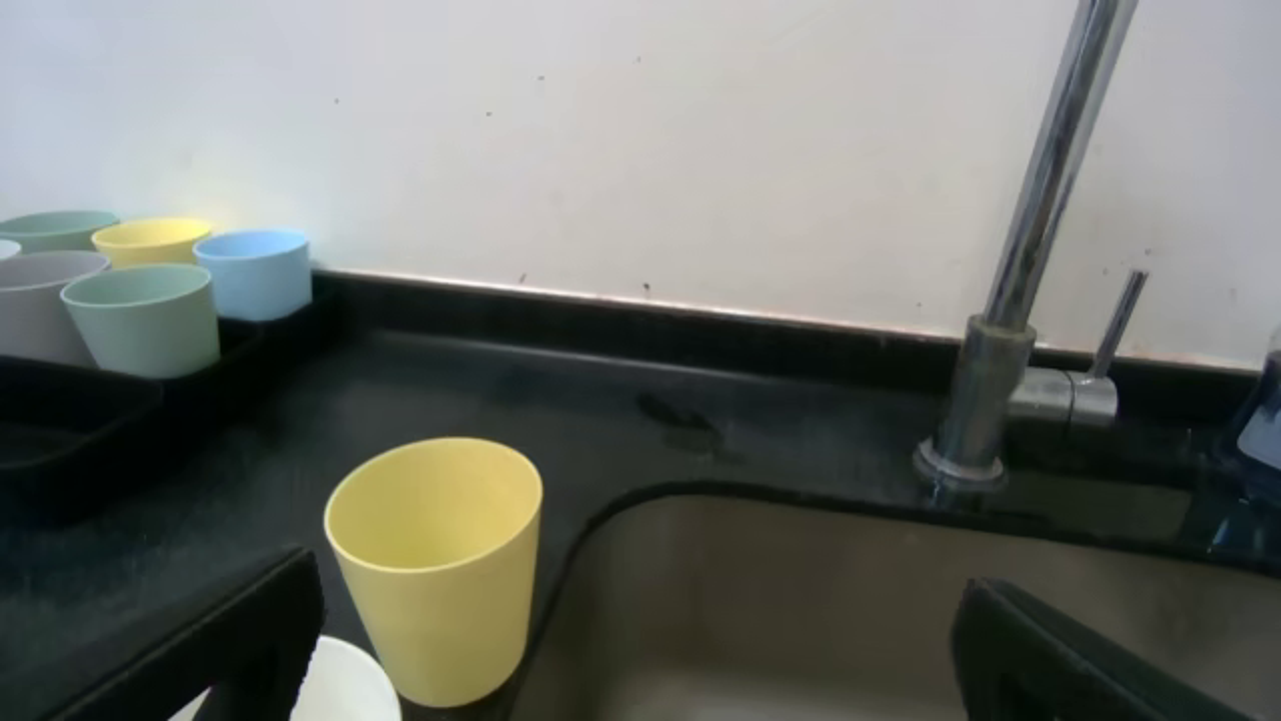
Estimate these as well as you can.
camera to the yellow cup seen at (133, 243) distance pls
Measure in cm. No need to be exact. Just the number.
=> 50
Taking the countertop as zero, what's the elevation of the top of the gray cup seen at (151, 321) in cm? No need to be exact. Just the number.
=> 9
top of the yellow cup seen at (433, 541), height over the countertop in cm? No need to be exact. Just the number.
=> 8
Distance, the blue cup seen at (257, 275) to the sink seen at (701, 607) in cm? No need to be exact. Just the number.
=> 38
